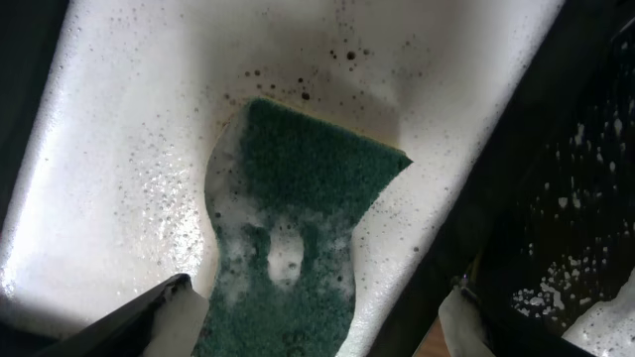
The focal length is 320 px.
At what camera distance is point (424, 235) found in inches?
6.34

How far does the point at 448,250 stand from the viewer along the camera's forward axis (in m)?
0.165

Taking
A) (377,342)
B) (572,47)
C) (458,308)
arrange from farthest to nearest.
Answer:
1. (377,342)
2. (572,47)
3. (458,308)

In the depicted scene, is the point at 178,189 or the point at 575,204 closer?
the point at 178,189

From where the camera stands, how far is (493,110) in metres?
0.149

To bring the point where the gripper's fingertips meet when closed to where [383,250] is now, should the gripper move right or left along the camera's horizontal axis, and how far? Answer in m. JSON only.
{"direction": "right", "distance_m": 0.033}

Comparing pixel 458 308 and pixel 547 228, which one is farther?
pixel 547 228

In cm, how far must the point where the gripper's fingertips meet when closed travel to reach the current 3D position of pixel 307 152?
5.2

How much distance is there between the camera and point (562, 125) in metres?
0.160

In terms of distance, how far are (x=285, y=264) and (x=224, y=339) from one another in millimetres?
45

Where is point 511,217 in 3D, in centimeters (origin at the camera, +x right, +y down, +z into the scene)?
(10.2, 2.1, 17.1)

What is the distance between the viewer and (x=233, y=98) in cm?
13.5

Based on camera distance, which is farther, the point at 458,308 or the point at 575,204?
the point at 575,204

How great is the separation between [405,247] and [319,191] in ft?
0.203

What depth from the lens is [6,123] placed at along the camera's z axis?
0.126 metres

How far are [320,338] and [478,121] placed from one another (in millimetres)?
124

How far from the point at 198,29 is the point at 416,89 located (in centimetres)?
9.4

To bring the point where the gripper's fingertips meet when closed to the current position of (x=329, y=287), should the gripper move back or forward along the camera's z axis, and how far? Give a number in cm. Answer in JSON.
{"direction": "forward", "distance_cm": 4.6}

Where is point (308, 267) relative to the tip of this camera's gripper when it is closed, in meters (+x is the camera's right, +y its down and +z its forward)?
(-0.004, 0.003, 0.041)

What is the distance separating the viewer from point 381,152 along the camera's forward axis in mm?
126

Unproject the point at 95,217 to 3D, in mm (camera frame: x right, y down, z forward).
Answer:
(-100, 17, 142)

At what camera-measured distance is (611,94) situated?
0.159 meters

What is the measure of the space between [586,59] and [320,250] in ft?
0.486

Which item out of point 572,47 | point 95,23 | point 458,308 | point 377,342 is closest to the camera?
point 458,308

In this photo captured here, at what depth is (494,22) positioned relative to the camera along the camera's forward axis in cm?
13.9

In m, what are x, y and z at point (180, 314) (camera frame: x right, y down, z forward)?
(-0.038, 0.037, 0.088)

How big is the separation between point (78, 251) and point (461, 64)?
0.628 feet
